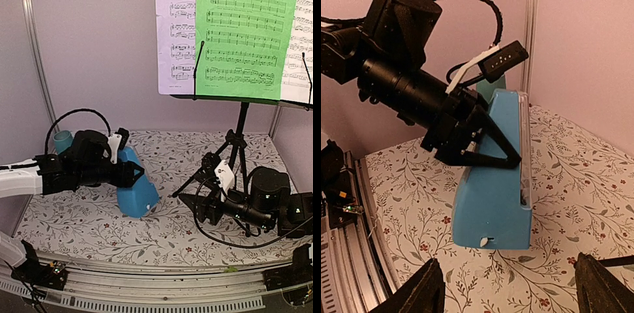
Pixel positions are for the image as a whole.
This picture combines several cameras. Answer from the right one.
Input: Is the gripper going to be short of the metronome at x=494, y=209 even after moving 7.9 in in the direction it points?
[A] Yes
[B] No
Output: B
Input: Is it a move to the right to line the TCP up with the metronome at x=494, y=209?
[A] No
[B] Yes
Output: A
